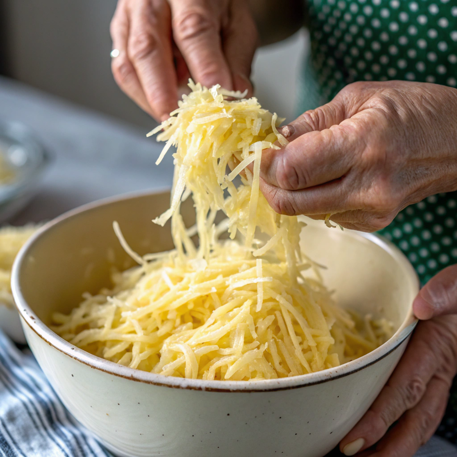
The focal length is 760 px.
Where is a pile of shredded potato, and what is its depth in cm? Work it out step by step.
Position in the image: (222, 275)
Endpoints: (213, 88), (226, 378)
Apparent span = √((226 − 213)² + (378 − 88)²) = 290 px
Real span ≈ 18.3 cm
Depth = focal length × real span ÷ apparent span = 760 × 18.3 ÷ 290 = 48.0 cm
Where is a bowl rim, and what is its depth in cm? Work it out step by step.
Position in the image: (201, 383)
Endpoints: (14, 301), (395, 347)
Apparent span = √((395 − 14)² + (347 − 301)²) = 384 px
Real span ≈ 20.9 cm
Depth = focal length × real span ÷ apparent span = 760 × 20.9 ÷ 384 = 41.4 cm
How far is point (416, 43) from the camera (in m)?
0.595
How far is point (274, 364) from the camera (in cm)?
44.8
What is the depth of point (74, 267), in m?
0.567
